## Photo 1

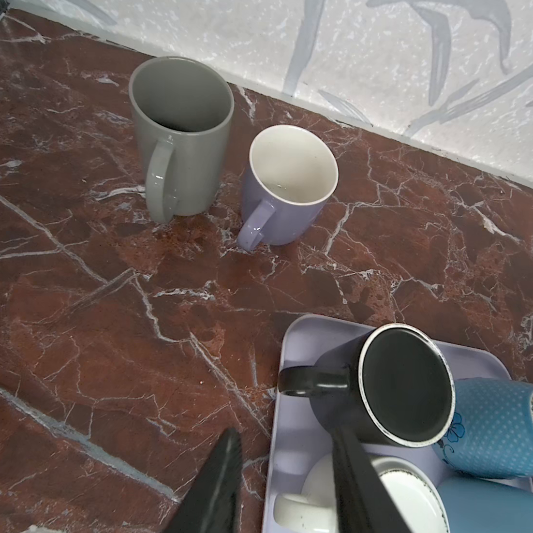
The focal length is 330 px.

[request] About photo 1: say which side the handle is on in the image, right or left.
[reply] Left.
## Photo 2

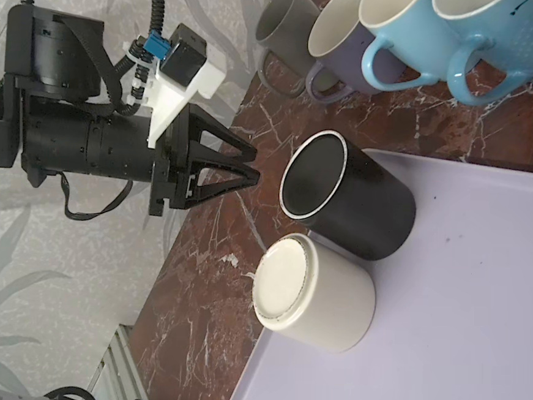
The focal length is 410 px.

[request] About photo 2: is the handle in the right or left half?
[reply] Right.
